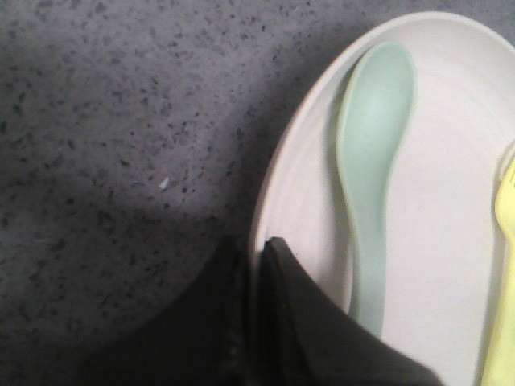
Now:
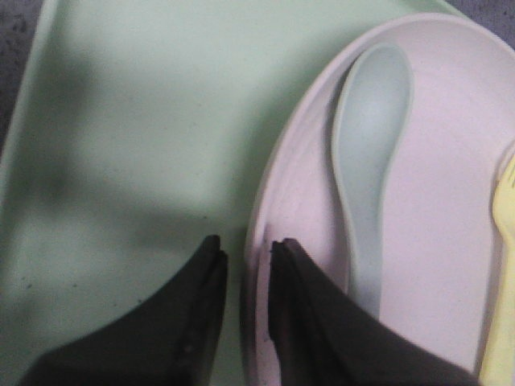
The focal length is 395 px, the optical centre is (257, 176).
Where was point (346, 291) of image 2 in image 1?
on the gripper
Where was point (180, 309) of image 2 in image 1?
on the gripper
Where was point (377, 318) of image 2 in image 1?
on the gripper
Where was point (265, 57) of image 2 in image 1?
out of view
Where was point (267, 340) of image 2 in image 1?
out of view
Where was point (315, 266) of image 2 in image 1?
on the gripper
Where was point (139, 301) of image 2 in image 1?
on the gripper
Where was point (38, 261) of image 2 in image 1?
out of view
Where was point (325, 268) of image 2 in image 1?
on the gripper
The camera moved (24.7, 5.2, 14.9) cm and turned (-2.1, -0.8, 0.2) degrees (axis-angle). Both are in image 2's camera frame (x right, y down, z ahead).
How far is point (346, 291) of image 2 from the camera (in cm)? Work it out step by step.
In image 1: it moves with the camera, so can't triangulate
Estimated depth ≈ 8.8 cm
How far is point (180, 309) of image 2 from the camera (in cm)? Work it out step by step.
In image 1: it moves with the camera, so can't triangulate
Estimated depth ≈ 8.5 cm
